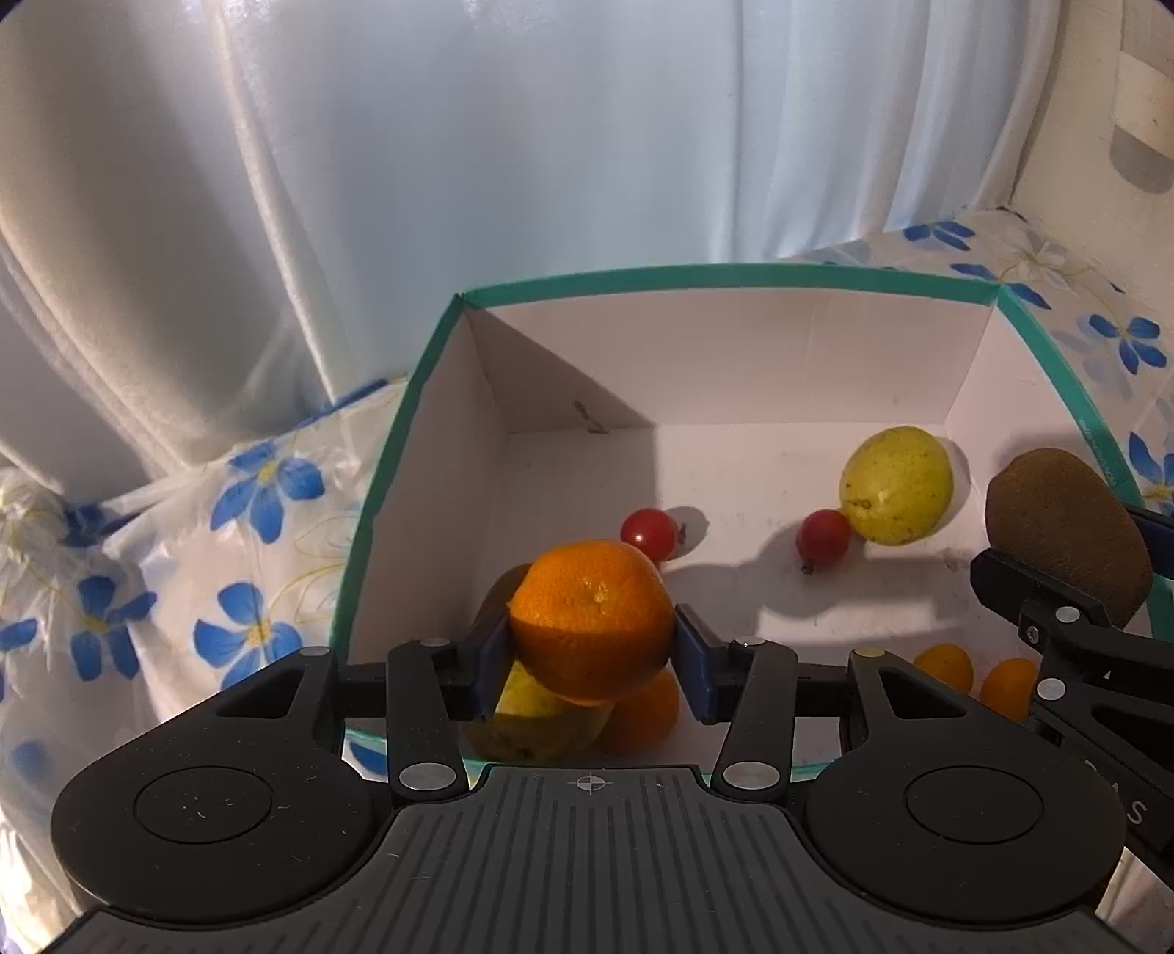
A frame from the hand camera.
### Viewed from the camera, which direction does the mandarin located at column 593, row 607 move if it trades places with the yellow-green fruit located at column 899, row 478: right or left?
right

### Which way would a fan aimed from the mandarin located at column 593, row 607 at the yellow-green fruit located at column 899, row 478 push the air, left or right as seen by the camera?
right

### When resizing the outline of the small red fruit located at column 821, row 541 to match the yellow-green fruit located at column 899, row 478, would a scale factor below 1 be an error?
yes

